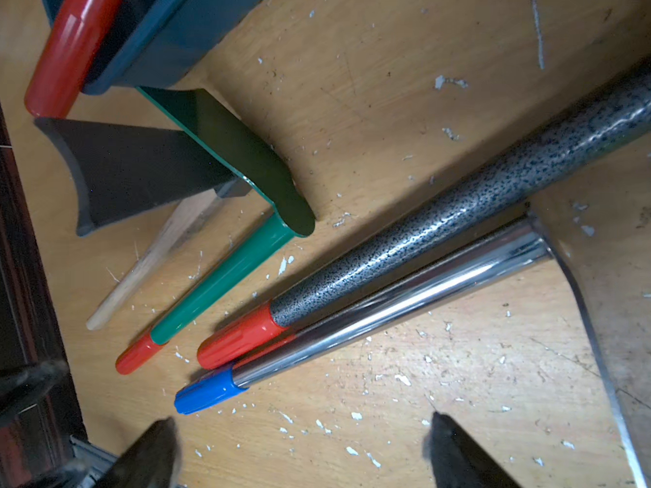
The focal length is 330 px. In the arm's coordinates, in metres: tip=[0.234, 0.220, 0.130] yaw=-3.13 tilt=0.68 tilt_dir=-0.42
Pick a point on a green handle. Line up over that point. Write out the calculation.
Green handle: at (273, 234)
Where the gripper would land: (409, 318)
Error right in the picture ≈ -0.094 m
Error up in the picture ≈ 0.034 m
Picture right, in the arm's axes = (cos(yaw), sin(yaw)) = (cos(-3.13), sin(-3.13)) = (-1.000, -0.012)
Picture up, in the arm's axes = (-sin(yaw), cos(yaw)) = (0.012, -1.000)
Move = error right × picture right + error up × picture up = -0.094 × (-1.000, -0.012) + 0.034 × (0.012, -1.000) = (0.094, -0.033) m
Goal = tip + move = (0.234, 0.220) + (0.094, -0.033) = (0.328, 0.187) m
Length of the move = √(0.094² + (-0.033)²) = 0.100 m
Already lined up (within 0.02 m)? 0.100 ≥ 0.02, so no
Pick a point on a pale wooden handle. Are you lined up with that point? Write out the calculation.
Pale wooden handle: at (156, 258)
Where the gripper would land: (409, 318)
Error right in the picture ≈ -0.243 m
Error up in the picture ≈ -0.004 m
Picture right, in the arm's axes = (cos(yaw), sin(yaw)) = (cos(-3.13), sin(-3.13)) = (-1.000, -0.012)
Picture up, in the arm's axes = (-sin(yaw), cos(yaw)) = (0.012, -1.000)
Move = error right × picture right + error up × picture up = -0.243 × (-1.000, -0.012) + (-0.004) × (0.012, -1.000) = (0.243, 0.007) m
Goal = tip + move = (0.234, 0.220) + (0.243, 0.007) = (0.477, 0.227) m
Length of the move = √(0.243² + 0.007²) = 0.243 m
Lined up (within 0.02 m)? 0.243 ≥ 0.02, so no
